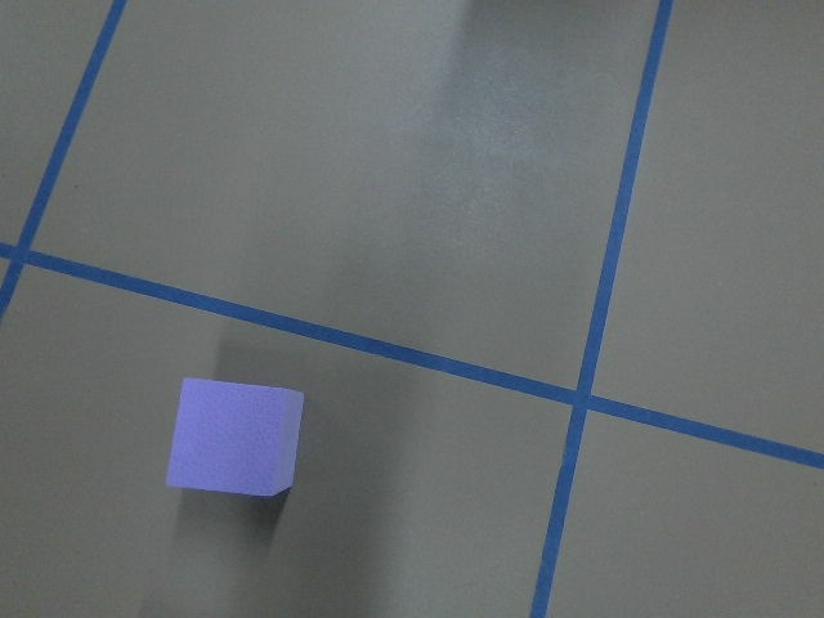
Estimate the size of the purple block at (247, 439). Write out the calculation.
Real size ≈ 7.3 cm
Endpoints: (176, 431), (296, 445)
Size in the image = √((296 − 176)² + (445 − 431)²) = 121 px
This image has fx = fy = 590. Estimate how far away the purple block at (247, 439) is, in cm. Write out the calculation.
Depth = focal length × real size ÷ size in the image = 590 × 7.3 ÷ 121 = 35.6 cm
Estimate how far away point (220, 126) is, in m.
0.437
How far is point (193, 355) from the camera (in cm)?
40.9
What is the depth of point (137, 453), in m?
0.398
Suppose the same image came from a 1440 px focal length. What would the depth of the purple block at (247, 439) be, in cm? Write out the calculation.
Depth = focal length × real size ÷ size in the image = 1440 × 7.3 ÷ 121 = 86.9 cm
